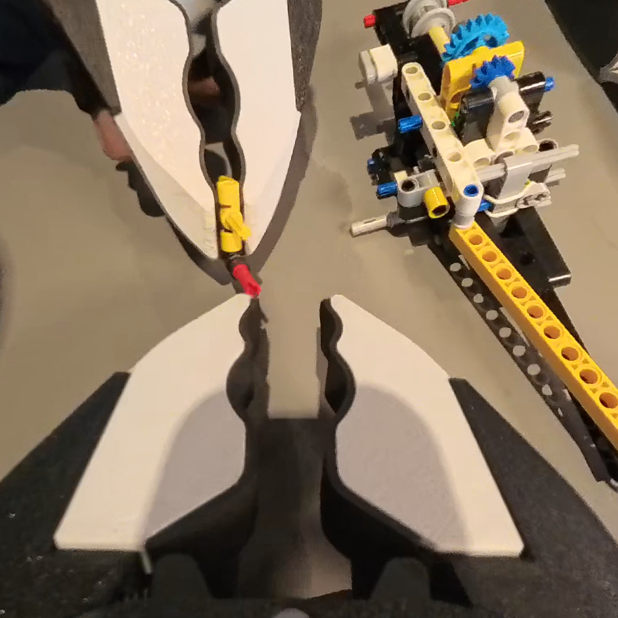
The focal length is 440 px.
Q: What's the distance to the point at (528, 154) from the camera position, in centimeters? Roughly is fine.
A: Estimated at 15 cm.
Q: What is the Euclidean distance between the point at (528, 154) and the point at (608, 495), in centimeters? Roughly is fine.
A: Just about 11 cm.
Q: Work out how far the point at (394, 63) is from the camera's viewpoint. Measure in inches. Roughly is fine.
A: Estimated at 7 in.
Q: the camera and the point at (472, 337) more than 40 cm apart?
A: No
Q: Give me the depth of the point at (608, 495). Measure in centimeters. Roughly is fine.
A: Approximately 14 cm.
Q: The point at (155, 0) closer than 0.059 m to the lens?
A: No
